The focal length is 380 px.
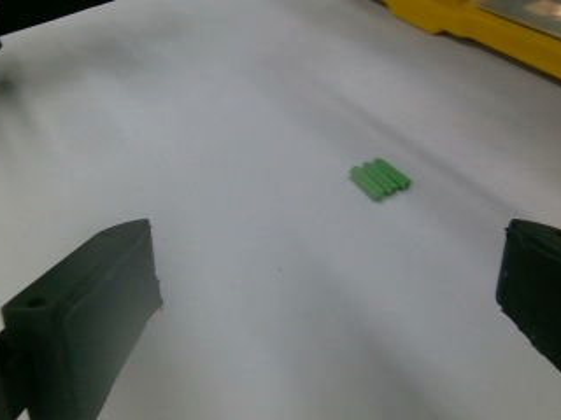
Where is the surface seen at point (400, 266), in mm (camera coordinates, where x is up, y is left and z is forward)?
(-27, -56, 176)

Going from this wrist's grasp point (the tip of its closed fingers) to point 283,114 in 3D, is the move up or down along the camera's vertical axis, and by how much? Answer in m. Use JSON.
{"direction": "up", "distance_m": 0.072}

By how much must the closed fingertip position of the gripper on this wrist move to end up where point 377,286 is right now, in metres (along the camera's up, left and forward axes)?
(-0.028, -0.032, 0.060)

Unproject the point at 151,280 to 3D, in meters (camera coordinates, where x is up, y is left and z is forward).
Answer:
(-0.017, 0.030, 0.090)

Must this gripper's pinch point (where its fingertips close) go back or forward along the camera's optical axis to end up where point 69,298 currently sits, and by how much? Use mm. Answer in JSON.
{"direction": "back", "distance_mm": 49}

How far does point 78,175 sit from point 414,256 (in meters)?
0.211

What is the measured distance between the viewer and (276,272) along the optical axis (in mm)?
184

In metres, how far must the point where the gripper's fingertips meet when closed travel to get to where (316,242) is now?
0.080

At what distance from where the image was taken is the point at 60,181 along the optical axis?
0.247 meters

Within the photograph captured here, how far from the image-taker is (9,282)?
201 mm

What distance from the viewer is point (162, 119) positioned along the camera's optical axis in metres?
0.276

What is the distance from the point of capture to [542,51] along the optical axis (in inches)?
9.23

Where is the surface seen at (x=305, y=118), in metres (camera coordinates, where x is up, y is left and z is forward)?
(0.062, -0.017, 0.255)

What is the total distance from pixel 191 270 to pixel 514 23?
10.27 inches

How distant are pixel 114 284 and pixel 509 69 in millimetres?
288

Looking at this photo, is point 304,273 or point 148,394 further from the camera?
point 304,273

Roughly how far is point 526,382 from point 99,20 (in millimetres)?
474

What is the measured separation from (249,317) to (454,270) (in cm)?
9.6

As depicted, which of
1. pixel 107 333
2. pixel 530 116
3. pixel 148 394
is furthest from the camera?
pixel 530 116

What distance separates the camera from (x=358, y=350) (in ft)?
0.509

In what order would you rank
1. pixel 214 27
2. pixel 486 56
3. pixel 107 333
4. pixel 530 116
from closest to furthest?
pixel 107 333
pixel 530 116
pixel 486 56
pixel 214 27

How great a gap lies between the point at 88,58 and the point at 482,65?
334mm

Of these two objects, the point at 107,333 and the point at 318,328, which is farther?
the point at 318,328

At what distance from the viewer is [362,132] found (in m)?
0.239

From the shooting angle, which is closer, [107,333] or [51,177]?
[107,333]

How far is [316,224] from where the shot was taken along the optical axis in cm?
19.8

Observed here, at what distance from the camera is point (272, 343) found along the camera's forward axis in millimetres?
162
